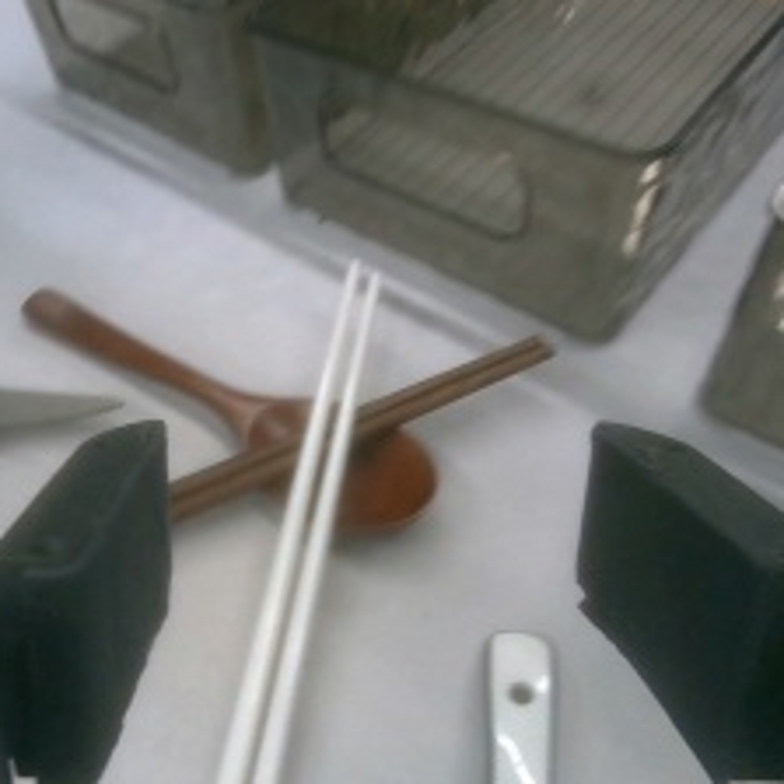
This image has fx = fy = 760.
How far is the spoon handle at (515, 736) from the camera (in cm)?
17.7
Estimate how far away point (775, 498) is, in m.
0.218
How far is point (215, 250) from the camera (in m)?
0.312
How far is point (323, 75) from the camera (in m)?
0.251
